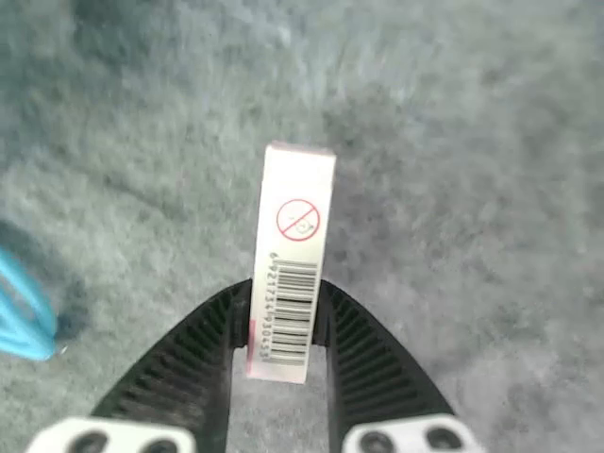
the white eraser est. width: 0.7 inches
straight-line distance the white eraser at x=295, y=236 to the strap at x=37, y=342: 4.1 inches
depth at the strap: 5.8 inches
